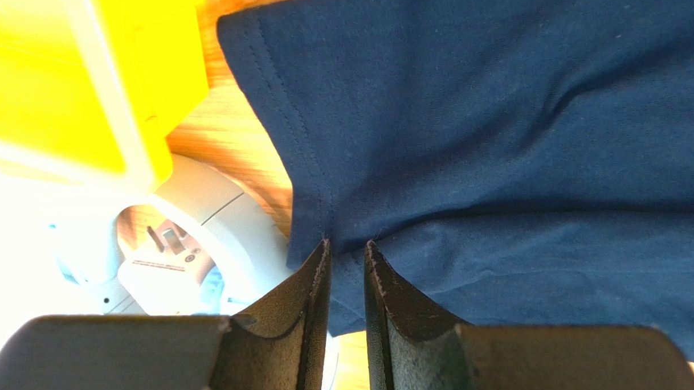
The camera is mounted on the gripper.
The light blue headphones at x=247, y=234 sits 7 in from the camera.
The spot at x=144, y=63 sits 5 in from the camera.
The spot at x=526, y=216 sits 6 in from the camera.
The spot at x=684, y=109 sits 5 in from the camera.
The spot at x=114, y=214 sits 9 in from the camera.
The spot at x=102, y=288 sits 11 in from the camera.
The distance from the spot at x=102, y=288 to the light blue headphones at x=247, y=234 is 6 in.
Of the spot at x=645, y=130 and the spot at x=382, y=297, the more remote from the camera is the spot at x=645, y=130.
